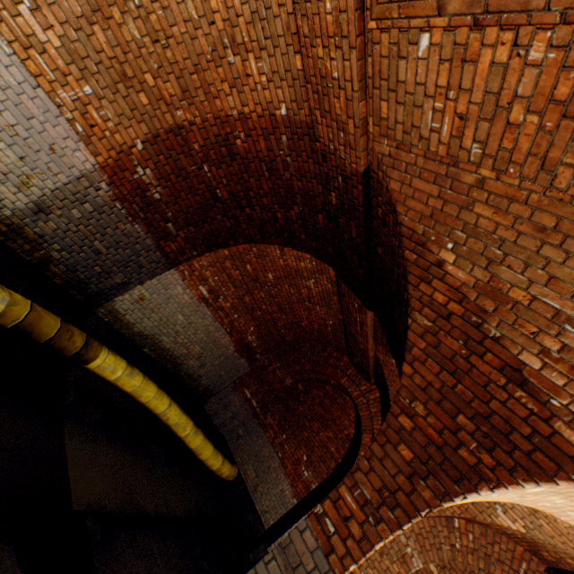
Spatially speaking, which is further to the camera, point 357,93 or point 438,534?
point 438,534

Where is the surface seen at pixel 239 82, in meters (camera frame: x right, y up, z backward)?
(-0.61, 2.59, -3.63)

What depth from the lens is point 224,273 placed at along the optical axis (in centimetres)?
623

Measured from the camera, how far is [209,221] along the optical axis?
530cm

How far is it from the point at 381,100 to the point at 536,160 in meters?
1.35

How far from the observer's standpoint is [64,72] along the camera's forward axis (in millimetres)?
3359

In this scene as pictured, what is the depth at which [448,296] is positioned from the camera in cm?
261

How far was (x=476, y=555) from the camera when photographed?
17.9 feet

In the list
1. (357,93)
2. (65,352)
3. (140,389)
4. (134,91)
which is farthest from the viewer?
(140,389)

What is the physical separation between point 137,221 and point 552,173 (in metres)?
5.10

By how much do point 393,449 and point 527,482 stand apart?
37.5 inches

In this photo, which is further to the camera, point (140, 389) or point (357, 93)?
point (140, 389)

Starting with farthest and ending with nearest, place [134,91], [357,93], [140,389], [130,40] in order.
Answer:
[140,389] > [134,91] > [130,40] > [357,93]

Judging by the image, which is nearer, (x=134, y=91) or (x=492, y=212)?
(x=492, y=212)

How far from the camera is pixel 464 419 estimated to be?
95.6 inches

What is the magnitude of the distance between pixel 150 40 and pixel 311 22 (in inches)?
82.6

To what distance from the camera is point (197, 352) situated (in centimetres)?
730

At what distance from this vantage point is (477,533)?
553cm

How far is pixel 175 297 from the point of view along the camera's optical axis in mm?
5996

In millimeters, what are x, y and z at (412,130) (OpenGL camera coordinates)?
(1075, 1344, -2465)

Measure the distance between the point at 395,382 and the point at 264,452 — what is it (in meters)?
4.39

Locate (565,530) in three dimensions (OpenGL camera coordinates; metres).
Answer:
(3.81, -3.33, -3.93)

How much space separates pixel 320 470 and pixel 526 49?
8.44 meters
